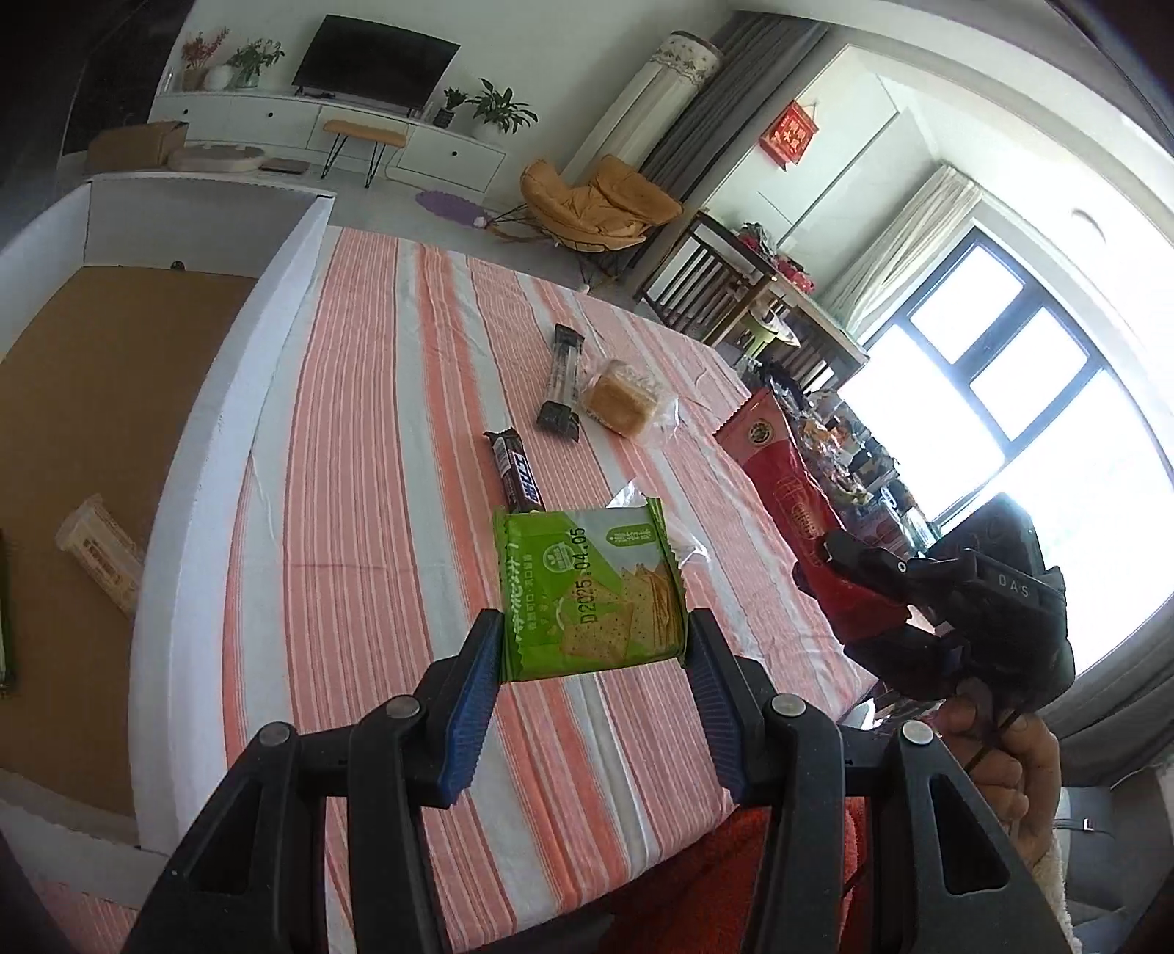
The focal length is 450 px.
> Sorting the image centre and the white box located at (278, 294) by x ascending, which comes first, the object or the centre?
The object.
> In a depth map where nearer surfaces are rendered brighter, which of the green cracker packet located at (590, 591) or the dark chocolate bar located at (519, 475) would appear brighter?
The green cracker packet.
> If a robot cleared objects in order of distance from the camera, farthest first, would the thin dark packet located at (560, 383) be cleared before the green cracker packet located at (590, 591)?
Yes.
